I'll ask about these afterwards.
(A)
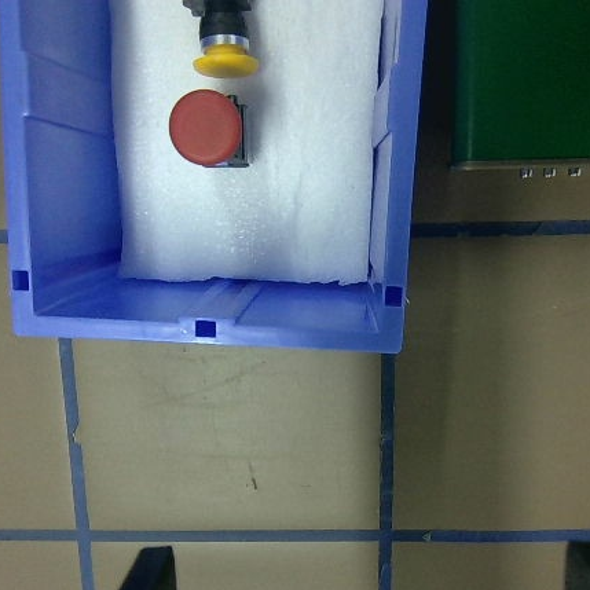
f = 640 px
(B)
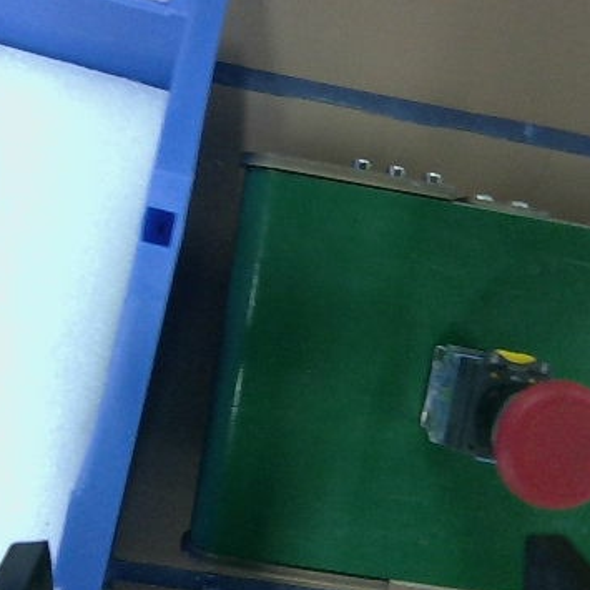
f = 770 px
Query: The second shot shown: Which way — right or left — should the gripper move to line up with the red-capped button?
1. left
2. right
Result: 2. right
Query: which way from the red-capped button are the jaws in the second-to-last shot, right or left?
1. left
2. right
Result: 2. right
